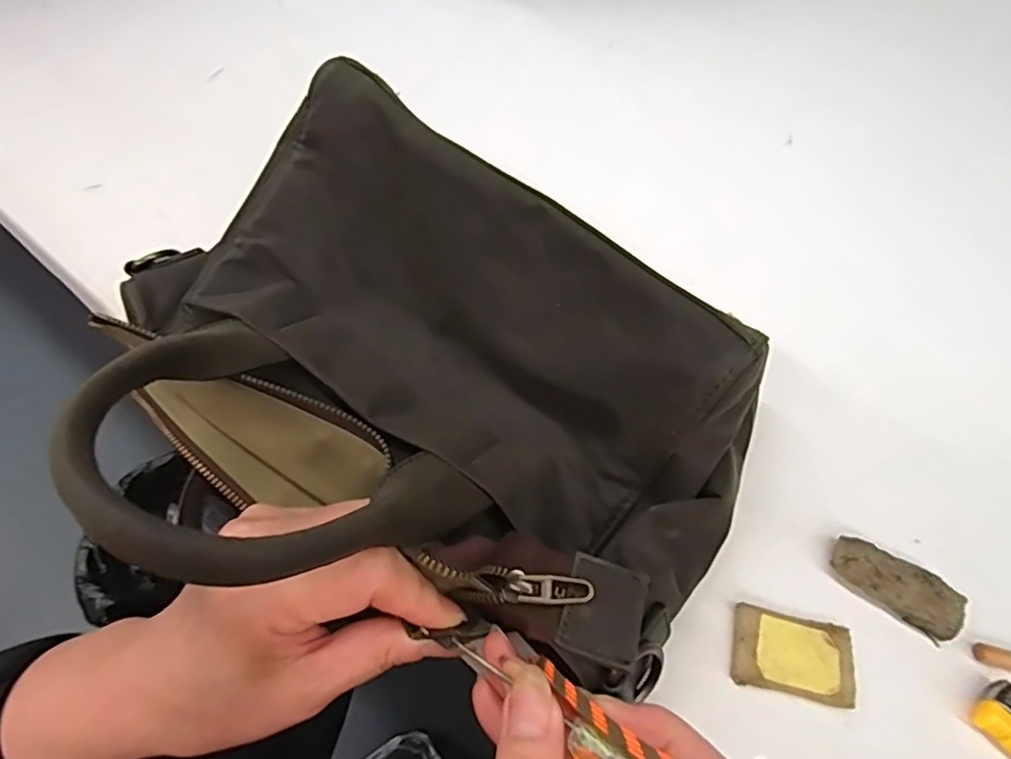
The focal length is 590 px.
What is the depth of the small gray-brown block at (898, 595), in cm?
25.8
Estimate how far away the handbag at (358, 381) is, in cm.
23.0
